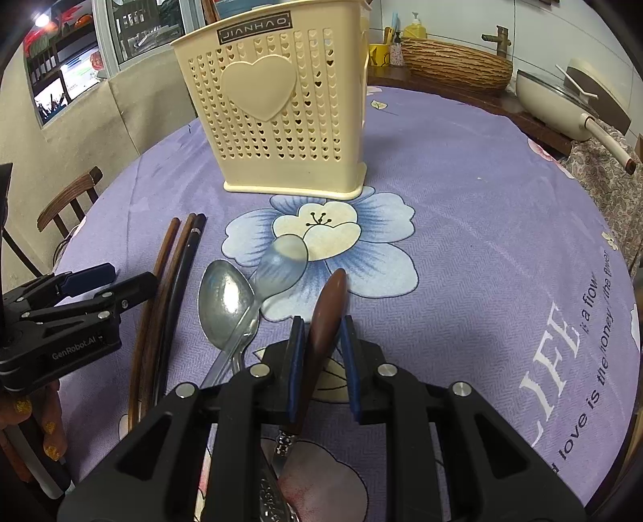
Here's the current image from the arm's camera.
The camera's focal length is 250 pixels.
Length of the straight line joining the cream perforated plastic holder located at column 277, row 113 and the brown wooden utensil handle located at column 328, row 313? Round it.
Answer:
About 5 inches.
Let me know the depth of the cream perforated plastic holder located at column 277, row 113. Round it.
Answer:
About 6 inches.
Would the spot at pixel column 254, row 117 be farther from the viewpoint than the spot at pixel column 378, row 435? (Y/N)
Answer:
Y.
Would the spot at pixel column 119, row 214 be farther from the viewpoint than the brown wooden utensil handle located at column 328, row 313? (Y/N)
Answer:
Y.
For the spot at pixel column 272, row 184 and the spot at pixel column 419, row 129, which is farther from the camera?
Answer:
The spot at pixel column 419, row 129.
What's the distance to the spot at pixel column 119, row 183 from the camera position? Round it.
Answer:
About 12 inches.
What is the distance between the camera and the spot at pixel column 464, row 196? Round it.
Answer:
About 7 inches.
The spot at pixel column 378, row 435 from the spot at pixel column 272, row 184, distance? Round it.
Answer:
About 8 inches.
